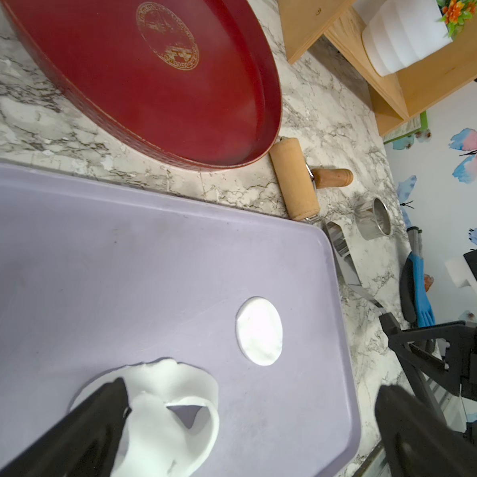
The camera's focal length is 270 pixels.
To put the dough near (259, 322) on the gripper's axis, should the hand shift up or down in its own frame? down
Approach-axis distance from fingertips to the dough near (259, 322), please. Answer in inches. 6.0
